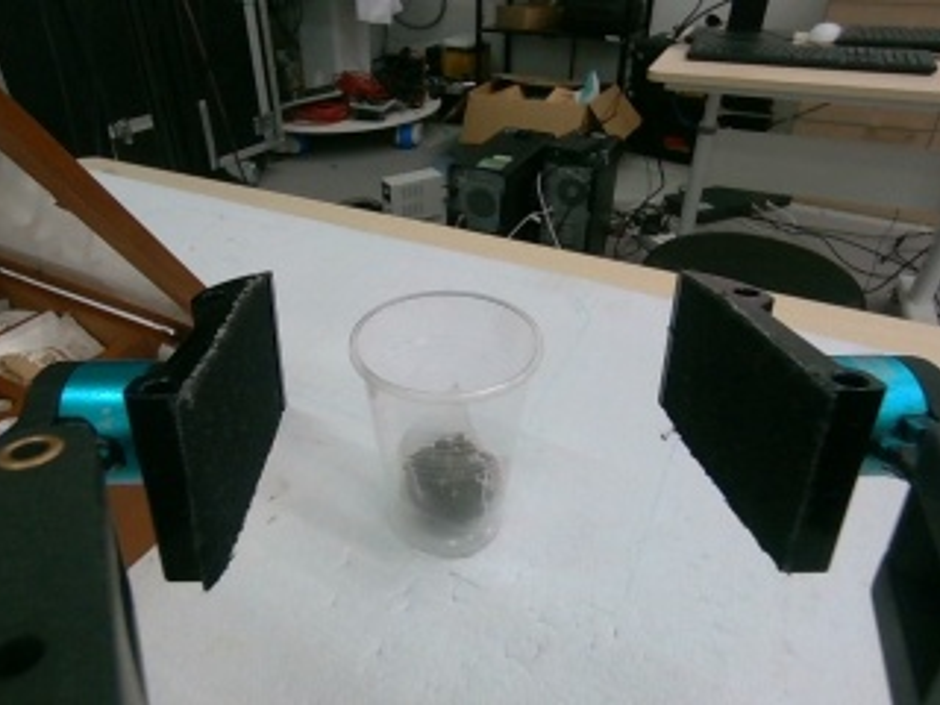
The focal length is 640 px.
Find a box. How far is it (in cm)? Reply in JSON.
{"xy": [524, 104], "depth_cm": 249.5}
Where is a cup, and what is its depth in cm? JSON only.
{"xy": [447, 348], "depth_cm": 26.2}
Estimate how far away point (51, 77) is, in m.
1.74
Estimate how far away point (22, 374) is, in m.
0.29
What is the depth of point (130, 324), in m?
0.32
